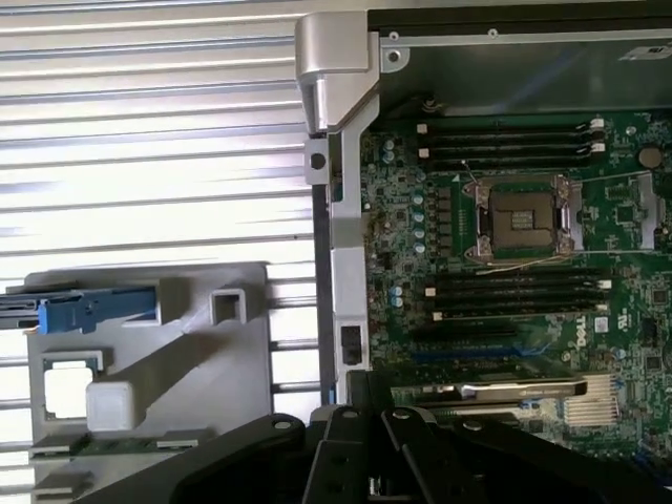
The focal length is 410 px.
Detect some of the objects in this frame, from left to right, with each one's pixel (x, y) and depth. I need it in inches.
- blue plastic connector: [69, 310], 8.9 in
- white square block: [111, 405], 9.1 in
- grey plastic tray: [231, 389], 14.6 in
- open computer chassis: [492, 186], 14.1 in
- green motherboard: [519, 248], 14.1 in
- CPU socket: [522, 218], 14.1 in

